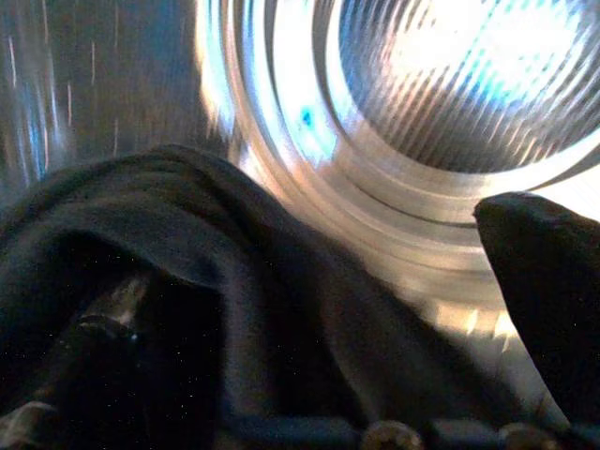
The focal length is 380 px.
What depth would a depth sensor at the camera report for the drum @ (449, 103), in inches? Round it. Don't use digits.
Sixteen inches.
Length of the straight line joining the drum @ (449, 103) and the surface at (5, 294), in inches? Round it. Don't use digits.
Seventeen inches.
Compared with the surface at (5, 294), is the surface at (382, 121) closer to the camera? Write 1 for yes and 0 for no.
0
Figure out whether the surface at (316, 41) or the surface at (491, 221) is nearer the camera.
The surface at (491, 221).
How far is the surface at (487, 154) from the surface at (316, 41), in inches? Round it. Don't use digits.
Nine inches.
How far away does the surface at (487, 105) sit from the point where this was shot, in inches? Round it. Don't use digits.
Sixteen inches.
